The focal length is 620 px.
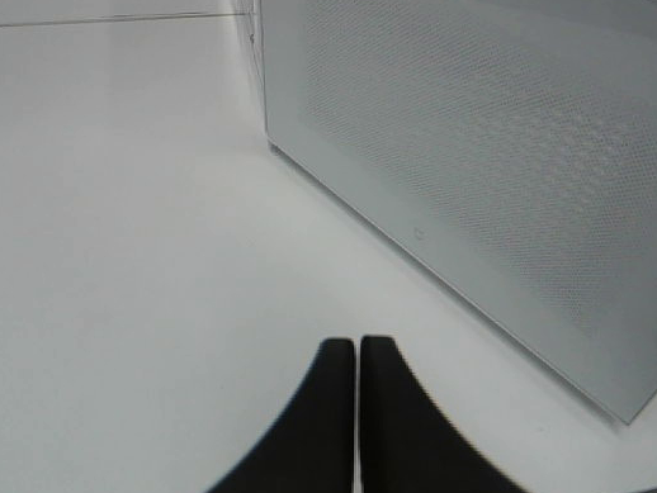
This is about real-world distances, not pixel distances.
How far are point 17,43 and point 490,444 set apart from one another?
0.562 m

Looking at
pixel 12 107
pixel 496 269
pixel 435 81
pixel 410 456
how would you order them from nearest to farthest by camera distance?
pixel 410 456 < pixel 435 81 < pixel 496 269 < pixel 12 107

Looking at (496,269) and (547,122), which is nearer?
(547,122)

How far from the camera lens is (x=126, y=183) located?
50.1cm

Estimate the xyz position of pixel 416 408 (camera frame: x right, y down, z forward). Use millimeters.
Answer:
(13, 23, 90)

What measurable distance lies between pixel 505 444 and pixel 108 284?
27.8cm

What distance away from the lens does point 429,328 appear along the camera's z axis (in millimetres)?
420

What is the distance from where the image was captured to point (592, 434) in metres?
0.376

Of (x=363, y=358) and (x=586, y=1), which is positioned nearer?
(x=363, y=358)

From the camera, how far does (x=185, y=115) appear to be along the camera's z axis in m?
0.556

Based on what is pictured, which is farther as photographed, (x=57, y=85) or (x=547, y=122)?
(x=57, y=85)

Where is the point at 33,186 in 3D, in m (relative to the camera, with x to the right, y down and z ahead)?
(-0.227, -0.046, 0.496)

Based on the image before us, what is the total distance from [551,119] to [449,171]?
85 mm

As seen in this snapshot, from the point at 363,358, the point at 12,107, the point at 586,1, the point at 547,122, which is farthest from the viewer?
the point at 12,107

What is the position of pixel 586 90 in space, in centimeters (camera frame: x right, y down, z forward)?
(11.3, -6.8, 26.8)

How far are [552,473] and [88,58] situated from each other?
0.532 metres

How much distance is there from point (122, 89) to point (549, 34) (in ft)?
1.388

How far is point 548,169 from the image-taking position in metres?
0.306

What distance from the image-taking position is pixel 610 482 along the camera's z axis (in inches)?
14.12

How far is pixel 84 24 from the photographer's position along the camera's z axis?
64.5 centimetres

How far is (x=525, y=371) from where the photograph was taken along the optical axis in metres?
0.401

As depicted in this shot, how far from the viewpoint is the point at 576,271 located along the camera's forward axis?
32.6 centimetres
